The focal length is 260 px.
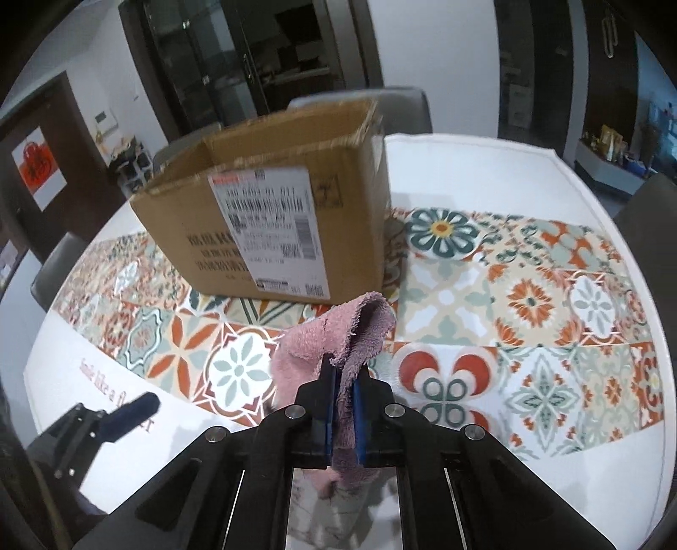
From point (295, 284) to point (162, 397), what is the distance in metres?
0.194

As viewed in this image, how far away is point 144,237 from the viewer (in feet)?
1.491

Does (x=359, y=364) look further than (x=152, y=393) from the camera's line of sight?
No

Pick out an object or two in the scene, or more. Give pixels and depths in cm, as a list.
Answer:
- towel (329, 339): 10.7 cm

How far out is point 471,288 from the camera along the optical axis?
0.227 m

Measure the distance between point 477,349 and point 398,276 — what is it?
0.340 feet

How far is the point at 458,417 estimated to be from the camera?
16.3 centimetres

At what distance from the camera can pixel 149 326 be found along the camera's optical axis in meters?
0.280

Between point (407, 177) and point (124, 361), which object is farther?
point (407, 177)

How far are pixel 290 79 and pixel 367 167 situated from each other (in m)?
3.425

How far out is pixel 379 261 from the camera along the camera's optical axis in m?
0.199

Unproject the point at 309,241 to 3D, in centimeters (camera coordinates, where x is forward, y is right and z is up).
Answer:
(17.8, -2.3, 3.4)

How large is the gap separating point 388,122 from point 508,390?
562mm

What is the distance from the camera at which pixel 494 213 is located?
0.286 meters

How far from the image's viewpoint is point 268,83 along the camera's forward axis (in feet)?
7.916

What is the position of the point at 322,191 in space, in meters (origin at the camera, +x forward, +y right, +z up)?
(0.143, -0.011, 0.058)

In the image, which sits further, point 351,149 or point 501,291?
point 501,291

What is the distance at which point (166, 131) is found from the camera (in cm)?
129.5
